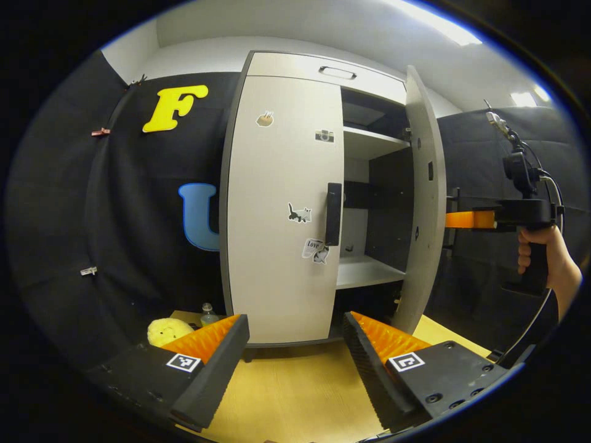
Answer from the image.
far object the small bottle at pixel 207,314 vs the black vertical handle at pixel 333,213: small bottle
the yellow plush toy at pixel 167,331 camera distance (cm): 45
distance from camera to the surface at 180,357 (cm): 6
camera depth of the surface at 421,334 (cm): 55
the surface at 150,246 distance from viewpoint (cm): 71
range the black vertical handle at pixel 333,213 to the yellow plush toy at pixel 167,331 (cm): 66
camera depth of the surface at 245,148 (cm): 39
